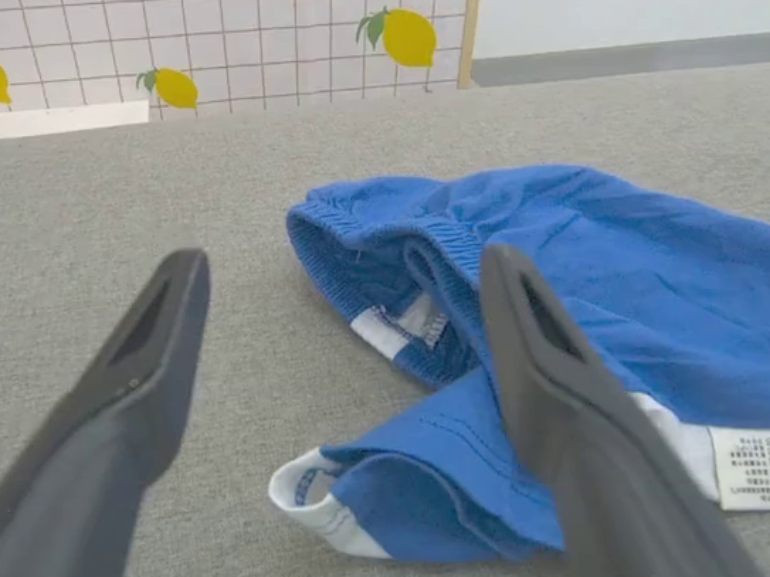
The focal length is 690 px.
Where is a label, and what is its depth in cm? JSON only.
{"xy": [749, 448], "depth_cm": 23.3}
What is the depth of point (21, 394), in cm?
26.8
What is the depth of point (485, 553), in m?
0.212
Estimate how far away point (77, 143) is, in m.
0.440
